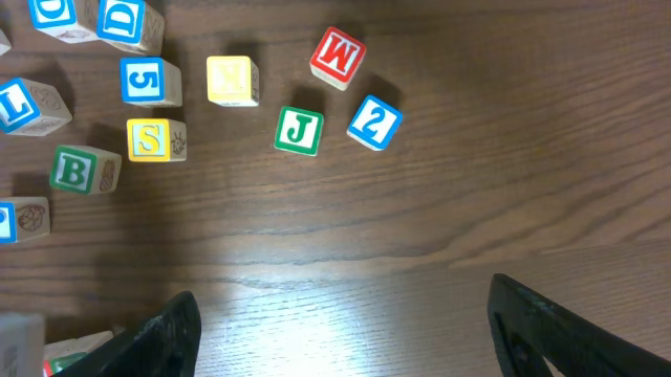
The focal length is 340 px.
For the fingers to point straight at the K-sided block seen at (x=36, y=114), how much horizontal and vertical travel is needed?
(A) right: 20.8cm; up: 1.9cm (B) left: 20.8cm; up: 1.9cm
B
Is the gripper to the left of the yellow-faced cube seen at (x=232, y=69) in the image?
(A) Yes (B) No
B
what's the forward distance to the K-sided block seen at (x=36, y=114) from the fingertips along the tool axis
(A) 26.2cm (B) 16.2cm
B
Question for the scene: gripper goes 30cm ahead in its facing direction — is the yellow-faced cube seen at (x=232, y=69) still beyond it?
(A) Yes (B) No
B
